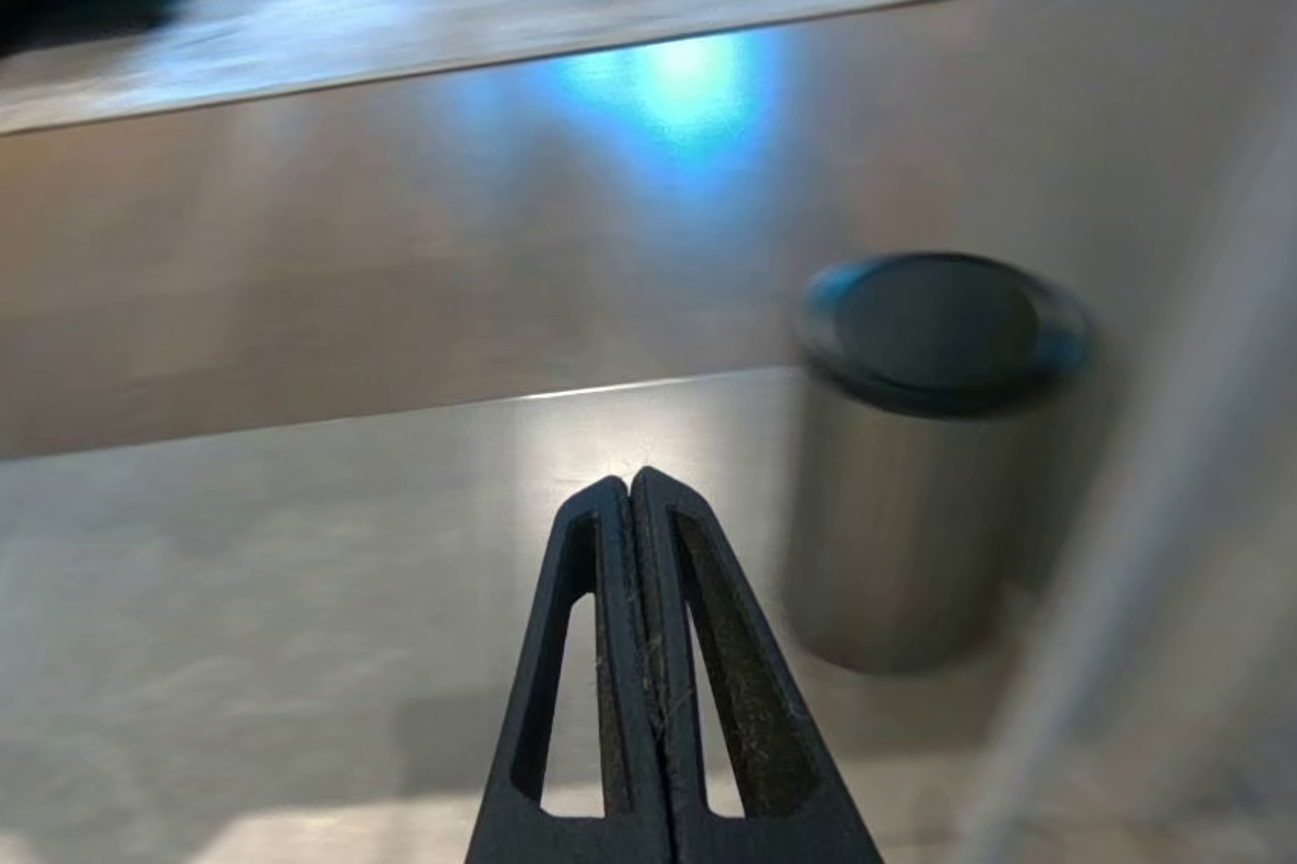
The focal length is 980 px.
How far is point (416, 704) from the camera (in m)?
0.91
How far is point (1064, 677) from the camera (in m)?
0.44
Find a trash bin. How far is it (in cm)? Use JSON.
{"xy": [938, 331], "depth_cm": 71.7}
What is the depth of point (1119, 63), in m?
0.65
